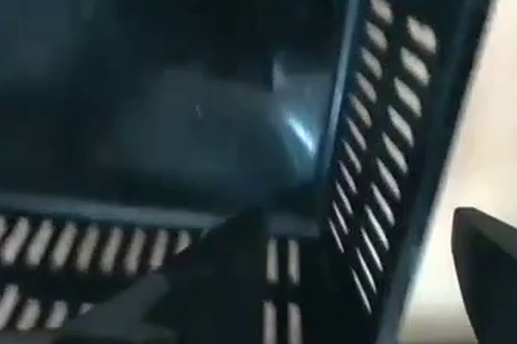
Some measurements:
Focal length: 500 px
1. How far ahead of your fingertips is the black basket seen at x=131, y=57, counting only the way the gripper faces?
4.7 cm
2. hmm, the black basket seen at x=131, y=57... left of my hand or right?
Left
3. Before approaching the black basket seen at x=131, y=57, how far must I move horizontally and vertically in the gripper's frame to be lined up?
Left: 6.4 cm, up: 2.9 cm
